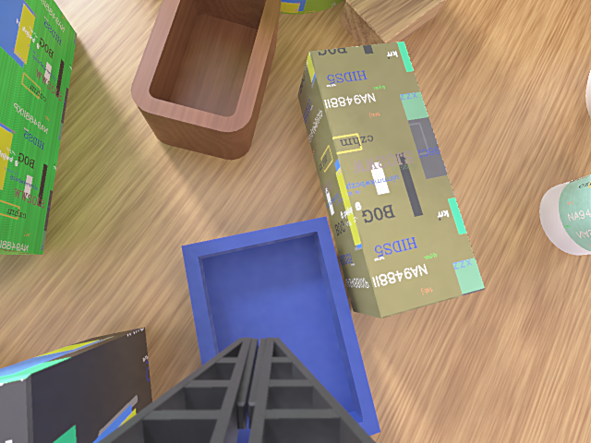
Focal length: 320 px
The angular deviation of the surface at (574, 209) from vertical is 0 degrees.
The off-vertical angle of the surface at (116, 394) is 0 degrees.
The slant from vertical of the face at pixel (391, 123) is 90 degrees.
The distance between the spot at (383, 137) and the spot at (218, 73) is 4.6 inches.
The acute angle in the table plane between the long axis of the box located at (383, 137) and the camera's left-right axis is 77 degrees.
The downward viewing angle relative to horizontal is 76 degrees.
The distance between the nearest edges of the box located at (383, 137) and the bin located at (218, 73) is 0.9 inches.
